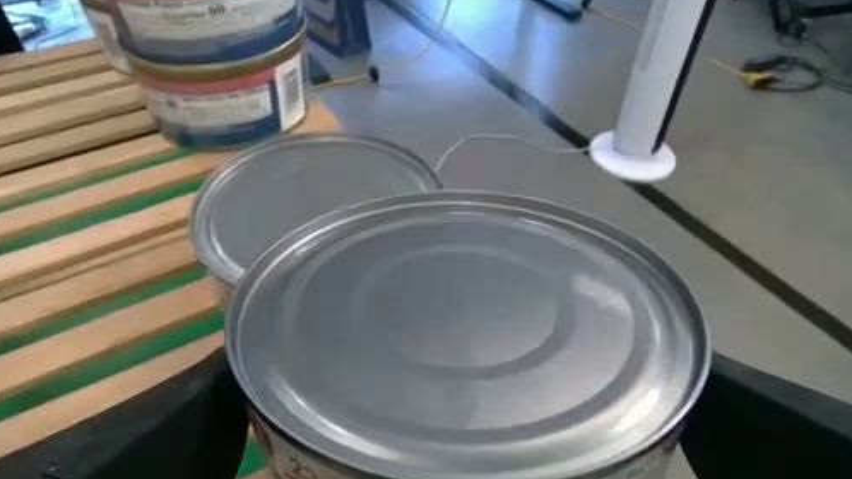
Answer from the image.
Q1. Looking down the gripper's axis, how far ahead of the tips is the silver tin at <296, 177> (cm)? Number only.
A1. 9.5

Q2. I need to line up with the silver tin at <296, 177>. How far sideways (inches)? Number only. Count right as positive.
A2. -1.9

